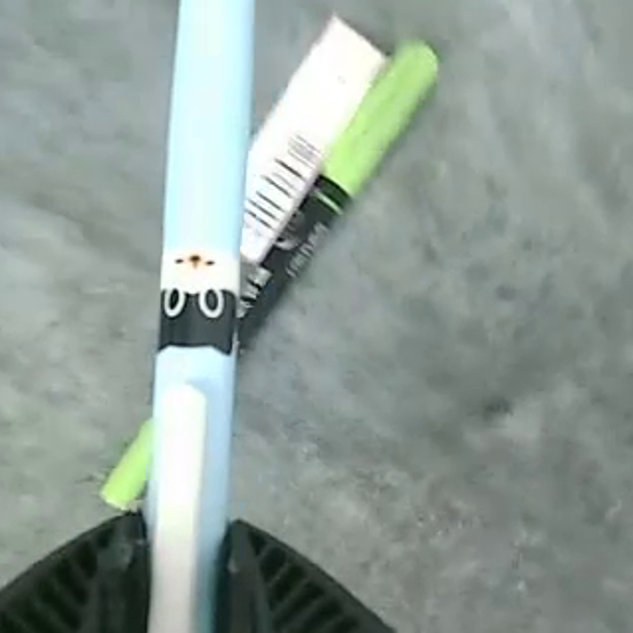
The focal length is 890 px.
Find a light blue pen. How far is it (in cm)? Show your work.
Pixel: (209, 227)
Opposite edges: (154, 389), (233, 394)
Size in pixels = √((233 − 154)² + (394 − 389)²) = 79 px
Physical size ≈ 1.2 cm
Depth = focal length × physical size / size in pixels = 890 × 1.2 / 79 = 13.5 cm
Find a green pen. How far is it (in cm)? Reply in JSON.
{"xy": [381, 106], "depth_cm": 22.2}
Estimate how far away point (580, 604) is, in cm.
25.8
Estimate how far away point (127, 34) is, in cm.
22.2
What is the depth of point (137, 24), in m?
0.22
